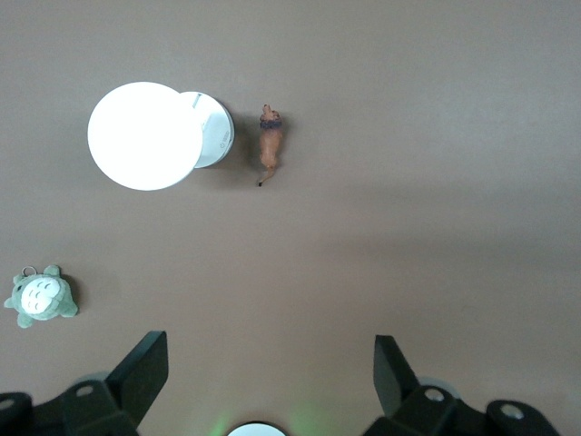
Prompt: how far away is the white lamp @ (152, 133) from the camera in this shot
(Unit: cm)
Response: Approx. 37.0 cm

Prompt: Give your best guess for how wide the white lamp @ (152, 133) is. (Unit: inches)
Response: Approx. 4.4 in

